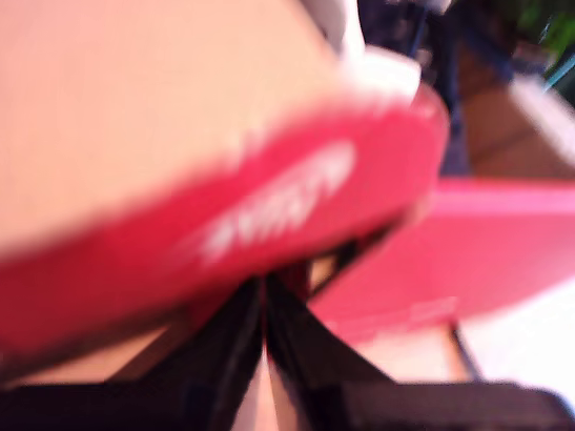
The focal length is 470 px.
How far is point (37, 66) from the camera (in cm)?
11.2
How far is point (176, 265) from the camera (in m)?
0.065
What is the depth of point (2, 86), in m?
0.109
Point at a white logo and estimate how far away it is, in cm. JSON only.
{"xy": [282, 205], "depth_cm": 6.2}
